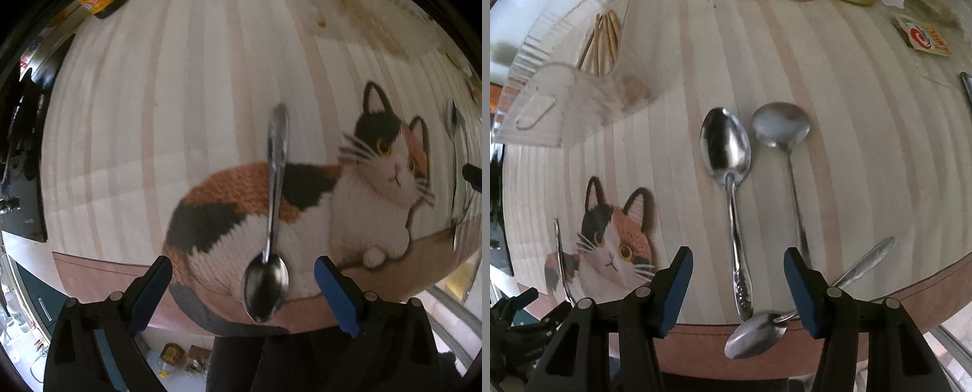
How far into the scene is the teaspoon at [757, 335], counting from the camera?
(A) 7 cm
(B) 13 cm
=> B
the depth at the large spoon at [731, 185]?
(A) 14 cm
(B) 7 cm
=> A
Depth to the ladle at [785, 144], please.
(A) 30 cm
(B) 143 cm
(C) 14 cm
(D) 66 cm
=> C
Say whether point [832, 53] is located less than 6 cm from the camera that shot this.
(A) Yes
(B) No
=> B
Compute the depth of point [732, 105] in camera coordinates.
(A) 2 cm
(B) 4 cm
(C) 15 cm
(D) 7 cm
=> C
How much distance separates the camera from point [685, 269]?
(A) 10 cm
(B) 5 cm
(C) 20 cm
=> A
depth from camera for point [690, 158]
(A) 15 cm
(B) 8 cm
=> A
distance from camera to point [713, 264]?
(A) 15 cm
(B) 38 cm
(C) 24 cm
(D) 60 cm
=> A
